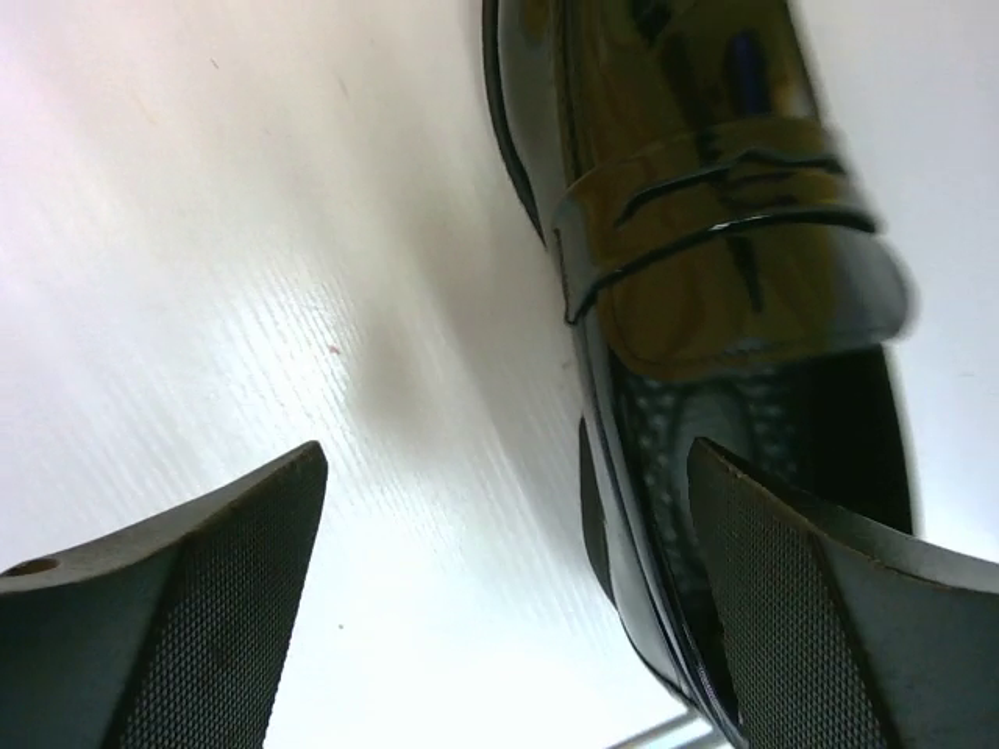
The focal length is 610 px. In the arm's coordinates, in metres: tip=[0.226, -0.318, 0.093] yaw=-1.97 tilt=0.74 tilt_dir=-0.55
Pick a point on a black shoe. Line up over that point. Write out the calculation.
Black shoe: at (703, 234)
Going straight down, the gripper lands at: (475, 395)
Offset right in the image ≈ 0.046 m
Offset up in the image ≈ 0.052 m
Image right, in the arm's axes = (cos(yaw), sin(yaw)) = (cos(-1.97), sin(-1.97)) = (-0.389, -0.921)
Image up, in the arm's axes = (-sin(yaw), cos(yaw)) = (0.921, -0.389)
Move = offset right · image right + offset up · image up = 0.046 · (-0.389, -0.921) + 0.052 · (0.921, -0.389) = (0.030, -0.063) m
New position = tip + move = (0.226, -0.318) + (0.030, -0.063) = (0.256, -0.381) m
Length of the move = √(0.030² + (-0.063)²) = 0.070 m
Already lined up (within 0.02 m)? 0.070 ≥ 0.02, so no
